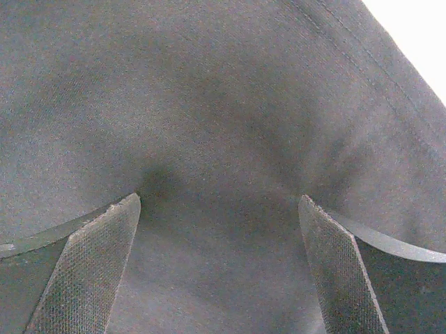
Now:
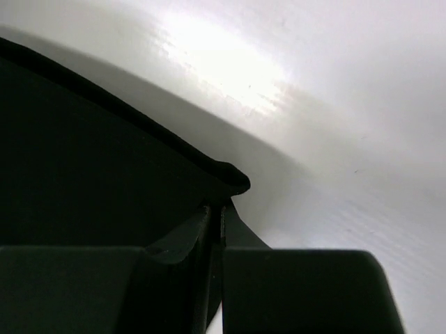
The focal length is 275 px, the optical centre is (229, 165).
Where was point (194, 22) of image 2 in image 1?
out of view
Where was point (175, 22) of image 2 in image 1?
out of view
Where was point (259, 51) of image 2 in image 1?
out of view
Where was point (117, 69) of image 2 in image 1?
out of view
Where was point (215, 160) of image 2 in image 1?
out of view
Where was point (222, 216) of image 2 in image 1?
on the gripper
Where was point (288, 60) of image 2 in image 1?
out of view
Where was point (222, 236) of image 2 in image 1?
on the gripper
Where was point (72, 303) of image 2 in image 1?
on the gripper
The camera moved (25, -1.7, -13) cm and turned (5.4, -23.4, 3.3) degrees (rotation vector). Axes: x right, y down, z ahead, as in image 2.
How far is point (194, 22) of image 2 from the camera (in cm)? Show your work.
Same point in image 1: out of view, so can't triangulate
Depth by eye ≈ 18.0 cm
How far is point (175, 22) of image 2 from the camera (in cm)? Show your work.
Same point in image 1: out of view, so can't triangulate
Depth by eye ≈ 18.4 cm
